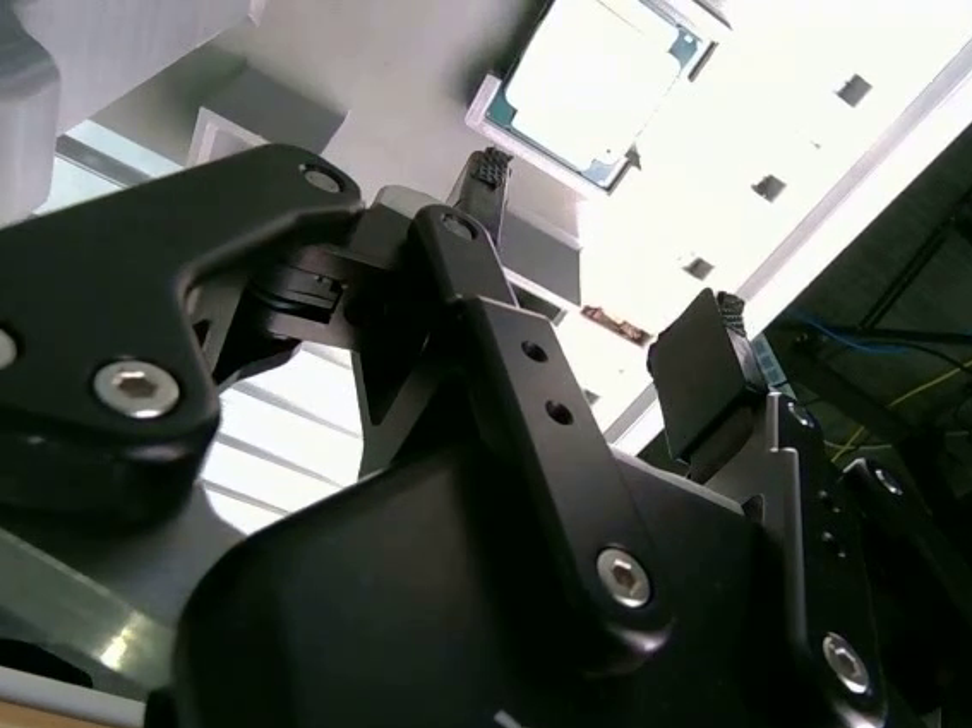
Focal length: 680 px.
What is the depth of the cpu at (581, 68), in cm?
20.8
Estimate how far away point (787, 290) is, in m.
0.275
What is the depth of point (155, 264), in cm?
7.6
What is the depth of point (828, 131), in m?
0.234
